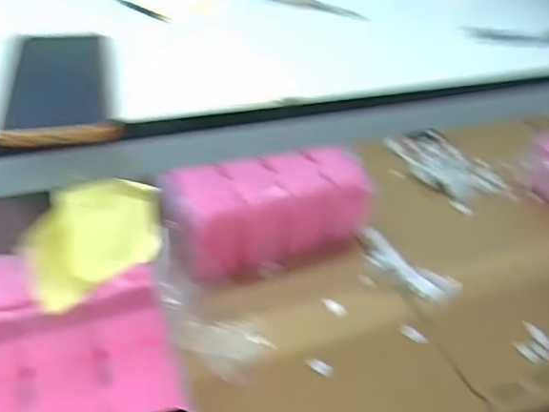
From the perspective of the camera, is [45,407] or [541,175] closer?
[45,407]

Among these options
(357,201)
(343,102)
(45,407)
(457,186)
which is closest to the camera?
(343,102)

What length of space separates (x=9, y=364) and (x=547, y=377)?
69.4 centimetres

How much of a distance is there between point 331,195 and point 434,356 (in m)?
0.279

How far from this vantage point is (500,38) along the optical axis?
0.524m

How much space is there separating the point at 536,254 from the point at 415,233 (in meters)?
0.207

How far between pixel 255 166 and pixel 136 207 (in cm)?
43.9

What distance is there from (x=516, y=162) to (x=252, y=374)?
0.633m

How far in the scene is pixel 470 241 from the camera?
95.2 cm

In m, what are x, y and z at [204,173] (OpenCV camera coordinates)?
(-0.106, -0.050, 0.830)

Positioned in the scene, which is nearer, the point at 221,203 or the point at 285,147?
the point at 285,147

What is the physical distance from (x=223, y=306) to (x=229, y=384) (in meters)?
0.147

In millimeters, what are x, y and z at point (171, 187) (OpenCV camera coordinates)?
(-157, -28, 833)

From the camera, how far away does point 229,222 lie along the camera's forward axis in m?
0.834

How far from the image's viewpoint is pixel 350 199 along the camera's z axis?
2.894 ft

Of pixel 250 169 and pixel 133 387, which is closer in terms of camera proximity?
pixel 133 387

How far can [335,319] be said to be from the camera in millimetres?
829

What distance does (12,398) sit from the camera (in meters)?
0.565

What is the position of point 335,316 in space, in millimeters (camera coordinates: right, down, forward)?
(93, 166, 830)

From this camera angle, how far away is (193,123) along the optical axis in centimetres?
39.3

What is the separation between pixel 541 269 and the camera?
0.856m

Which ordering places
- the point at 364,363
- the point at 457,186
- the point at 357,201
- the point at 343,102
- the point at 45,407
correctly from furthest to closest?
1. the point at 457,186
2. the point at 357,201
3. the point at 364,363
4. the point at 45,407
5. the point at 343,102

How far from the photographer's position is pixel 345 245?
0.961 metres
